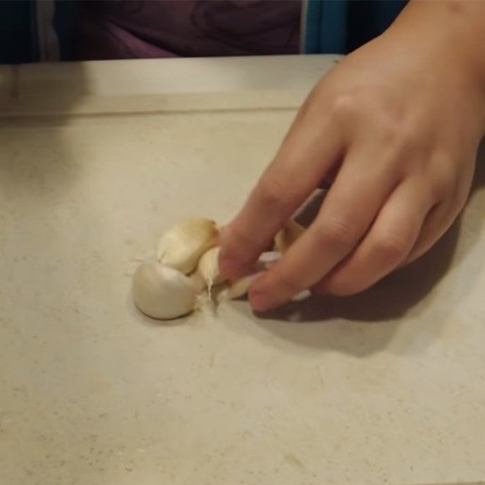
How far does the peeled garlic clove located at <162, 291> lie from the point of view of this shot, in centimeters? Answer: I'd estimate 53.4 centimeters.
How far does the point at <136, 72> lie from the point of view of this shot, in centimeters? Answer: I'd estimate 62.5 centimeters.
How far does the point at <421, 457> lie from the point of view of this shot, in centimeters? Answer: I'd estimate 50.0 centimeters.
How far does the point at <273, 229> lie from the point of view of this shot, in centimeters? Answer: I'd estimate 53.5 centimeters.
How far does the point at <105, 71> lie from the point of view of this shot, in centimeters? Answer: I'd estimate 62.4 centimeters.
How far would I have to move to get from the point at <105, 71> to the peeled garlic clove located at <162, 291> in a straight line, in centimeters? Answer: The distance is about 14.1 centimeters.
